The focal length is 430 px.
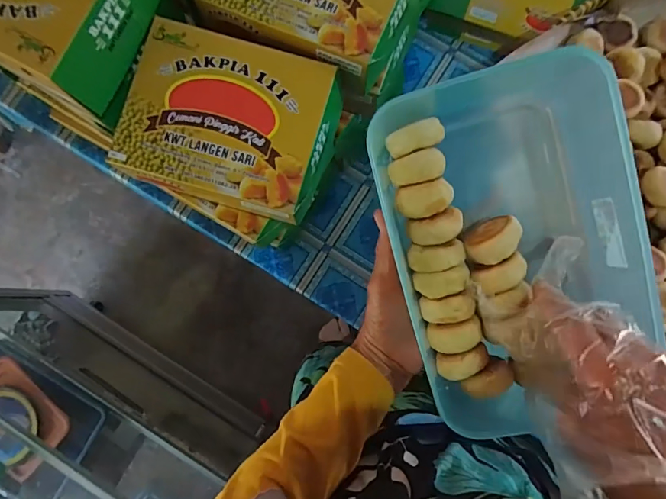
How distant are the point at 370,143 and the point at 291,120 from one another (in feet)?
0.28

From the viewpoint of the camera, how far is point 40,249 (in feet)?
4.08

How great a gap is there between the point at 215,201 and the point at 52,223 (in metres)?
1.08

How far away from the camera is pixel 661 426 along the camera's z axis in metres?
0.22

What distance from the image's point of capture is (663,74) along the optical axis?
44.7 centimetres

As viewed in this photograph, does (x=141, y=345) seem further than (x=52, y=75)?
Yes

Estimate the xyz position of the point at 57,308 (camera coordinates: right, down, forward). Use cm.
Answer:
(-68.4, 14.8, 105.0)

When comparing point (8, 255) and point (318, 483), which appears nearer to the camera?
point (318, 483)

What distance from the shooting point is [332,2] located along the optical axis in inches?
13.53

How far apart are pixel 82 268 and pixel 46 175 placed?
0.969ft

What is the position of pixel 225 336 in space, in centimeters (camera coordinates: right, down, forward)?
(-32.0, 25.9, 126.4)

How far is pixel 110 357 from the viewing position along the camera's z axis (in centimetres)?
107.4

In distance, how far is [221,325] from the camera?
1.27m

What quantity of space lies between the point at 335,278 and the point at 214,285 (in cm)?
83.8

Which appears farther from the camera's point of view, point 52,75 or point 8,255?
point 8,255

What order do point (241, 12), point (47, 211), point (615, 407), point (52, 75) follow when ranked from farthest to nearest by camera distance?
point (47, 211) → point (241, 12) → point (52, 75) → point (615, 407)

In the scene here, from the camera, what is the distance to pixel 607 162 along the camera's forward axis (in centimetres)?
27.9

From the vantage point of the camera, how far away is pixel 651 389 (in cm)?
22.1

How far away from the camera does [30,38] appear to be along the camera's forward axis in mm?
294

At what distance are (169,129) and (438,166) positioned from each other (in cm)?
20.8

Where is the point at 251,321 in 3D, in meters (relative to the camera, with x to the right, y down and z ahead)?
(-0.245, 0.218, 1.278)

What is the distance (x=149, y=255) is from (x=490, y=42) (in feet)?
3.51

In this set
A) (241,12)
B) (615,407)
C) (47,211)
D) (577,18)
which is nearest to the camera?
(615,407)
